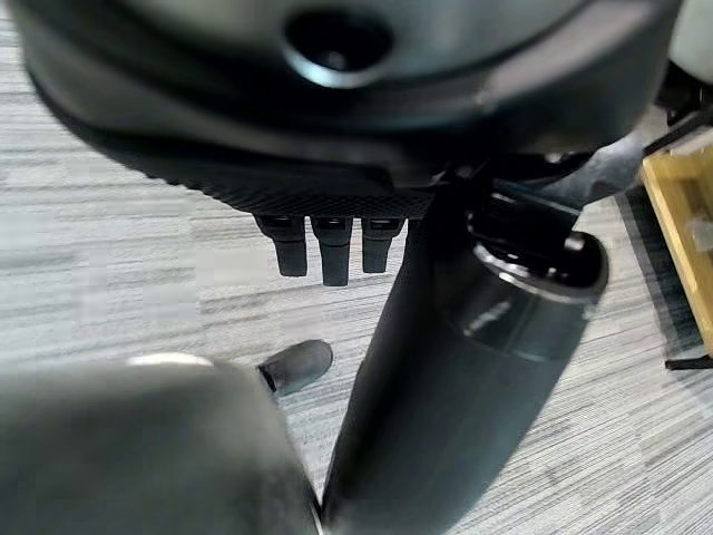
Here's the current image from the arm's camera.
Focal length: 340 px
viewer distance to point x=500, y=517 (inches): 25
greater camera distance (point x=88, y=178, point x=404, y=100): point x=88, y=178
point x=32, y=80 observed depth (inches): 2
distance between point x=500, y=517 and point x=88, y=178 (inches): 36
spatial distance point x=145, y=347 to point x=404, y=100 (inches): 23
